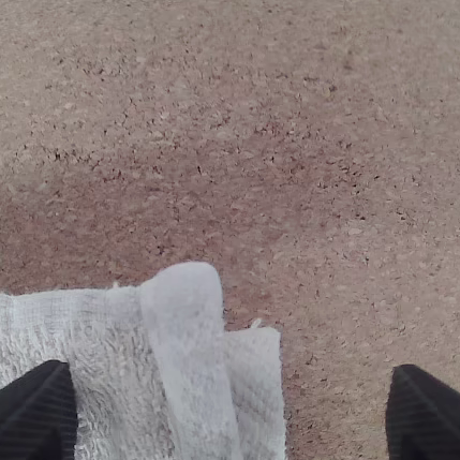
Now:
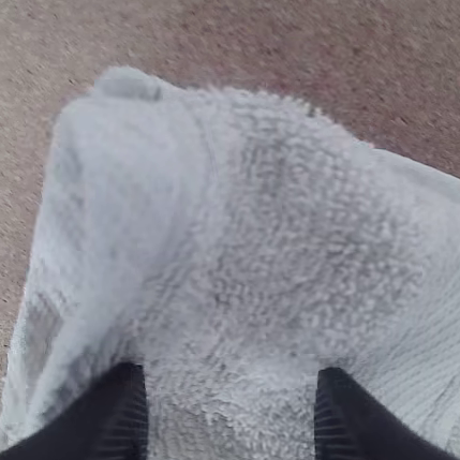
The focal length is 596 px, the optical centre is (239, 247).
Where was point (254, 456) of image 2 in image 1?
out of view
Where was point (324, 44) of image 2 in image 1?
out of view
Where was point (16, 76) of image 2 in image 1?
out of view
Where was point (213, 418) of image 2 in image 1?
out of view
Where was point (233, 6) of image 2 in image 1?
out of view
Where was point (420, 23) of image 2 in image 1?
out of view
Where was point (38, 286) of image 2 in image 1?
out of view
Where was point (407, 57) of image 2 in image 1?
out of view
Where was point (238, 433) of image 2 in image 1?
out of view
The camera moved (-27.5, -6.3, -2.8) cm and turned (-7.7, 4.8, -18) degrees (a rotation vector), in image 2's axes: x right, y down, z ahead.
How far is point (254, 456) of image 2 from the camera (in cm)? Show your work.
Same point in image 1: out of view, so can't triangulate
Depth ≈ 13.5 cm
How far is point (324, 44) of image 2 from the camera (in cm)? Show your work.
Same point in image 1: out of view, so can't triangulate
Depth ≈ 13.7 cm
